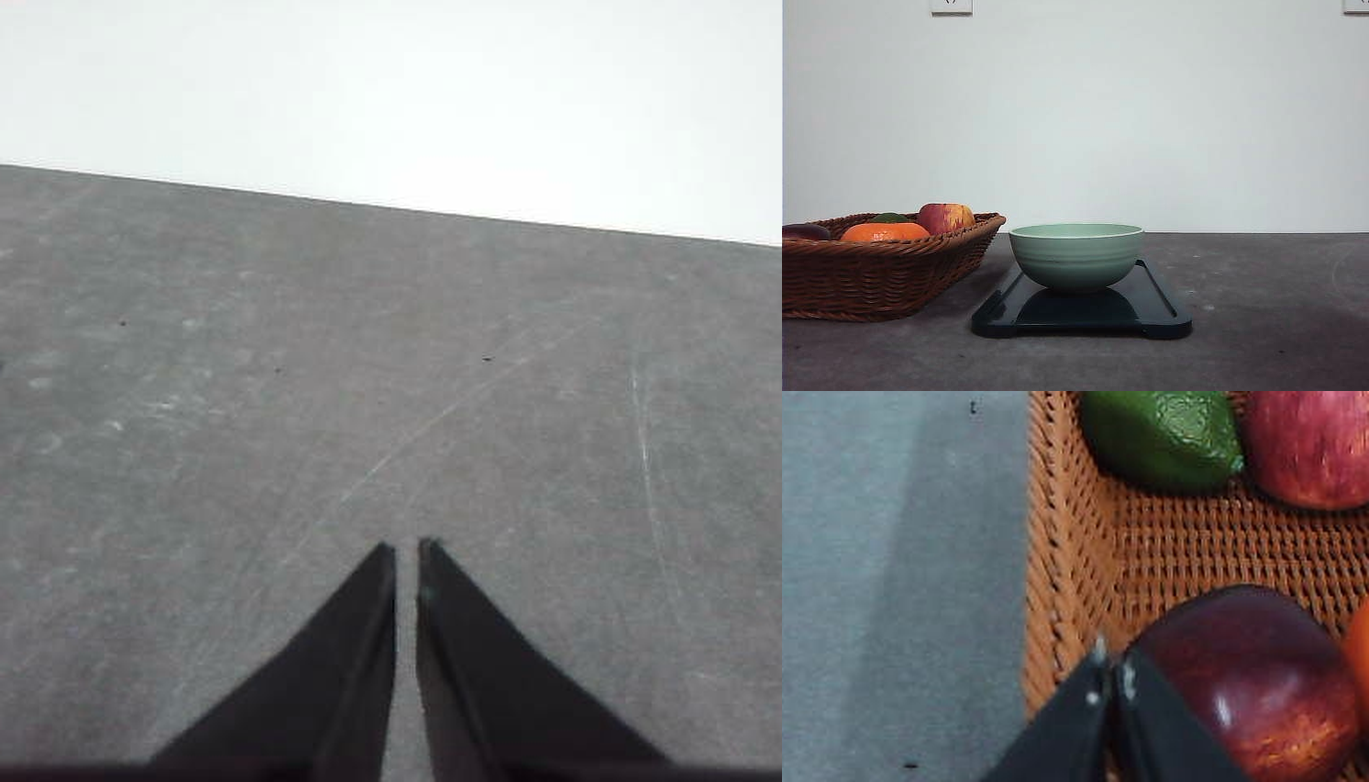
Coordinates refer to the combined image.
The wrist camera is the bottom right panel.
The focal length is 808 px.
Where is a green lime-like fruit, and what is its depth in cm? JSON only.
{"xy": [1161, 423], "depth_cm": 35.1}
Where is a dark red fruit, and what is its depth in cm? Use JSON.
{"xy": [1259, 686], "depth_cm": 20.2}
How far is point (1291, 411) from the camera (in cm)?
34.2
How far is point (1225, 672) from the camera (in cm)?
20.3
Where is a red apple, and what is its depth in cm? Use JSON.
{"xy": [1328, 427], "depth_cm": 33.7}
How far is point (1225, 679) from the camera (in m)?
0.20
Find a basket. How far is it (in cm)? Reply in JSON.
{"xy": [1064, 518], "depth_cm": 26.3}
